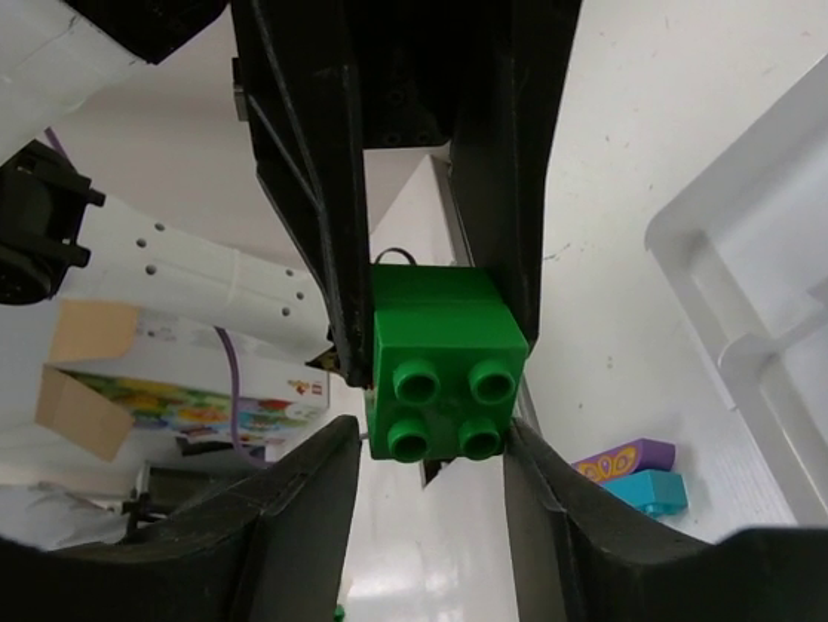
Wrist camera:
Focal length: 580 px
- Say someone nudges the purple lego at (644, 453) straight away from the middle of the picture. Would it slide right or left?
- right
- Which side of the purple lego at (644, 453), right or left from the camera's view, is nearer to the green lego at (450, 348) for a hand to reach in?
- left
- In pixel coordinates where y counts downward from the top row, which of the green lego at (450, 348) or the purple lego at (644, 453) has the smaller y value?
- the green lego
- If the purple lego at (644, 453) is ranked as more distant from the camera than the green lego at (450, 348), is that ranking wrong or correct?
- correct
